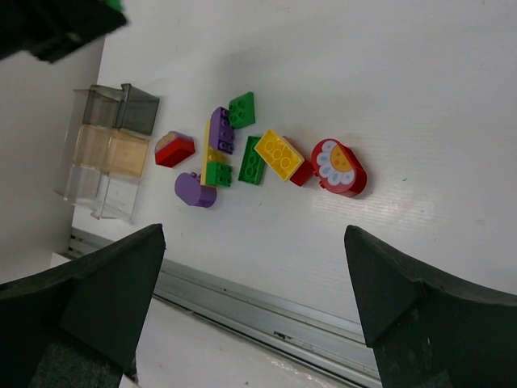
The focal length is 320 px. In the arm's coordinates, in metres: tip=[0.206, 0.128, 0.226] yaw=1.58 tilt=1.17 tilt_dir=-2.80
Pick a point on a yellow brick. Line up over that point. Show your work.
Yellow brick: pixel (279, 153)
Where the gripper would land: (391, 242)
Offset right in the picture ≈ -0.106 m
Offset up in the picture ≈ 0.100 m
Picture right, in the arm's axes = (cos(yaw), sin(yaw)) = (cos(1.58), sin(1.58)) = (-0.009, 1.000)
Picture up, in the arm's axes = (-sin(yaw), cos(yaw)) = (-1.000, -0.009)
Move = offset right × picture right + offset up × picture up = -0.106 × (-0.009, 1.000) + 0.100 × (-1.000, -0.009) = (-0.099, -0.107) m
Target = tip + move = (0.206, 0.128) + (-0.099, -0.107) = (0.107, 0.021) m
Length of the move = √((-0.099)² + (-0.107)²) = 0.146 m
Already lined up (within 0.02 m)? 0.146 ≥ 0.02, so no
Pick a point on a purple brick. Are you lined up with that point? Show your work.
Purple brick: pixel (221, 132)
Where the gripper would land: (391, 242)
Offset right in the picture ≈ -0.210 m
Offset up in the picture ≈ 0.152 m
Picture right, in the arm's axes = (cos(yaw), sin(yaw)) = (cos(1.58), sin(1.58)) = (-0.009, 1.000)
Picture up, in the arm's axes = (-sin(yaw), cos(yaw)) = (-1.000, -0.009)
Move = offset right × picture right + offset up × picture up = -0.210 × (-0.009, 1.000) + 0.152 × (-1.000, -0.009) = (-0.150, -0.211) m
Target = tip + move = (0.206, 0.128) + (-0.150, -0.211) = (0.056, -0.083) m
Length of the move = √((-0.150)² + (-0.211)²) = 0.259 m
Lined up (within 0.02 m)? 0.259 ≥ 0.02, so no
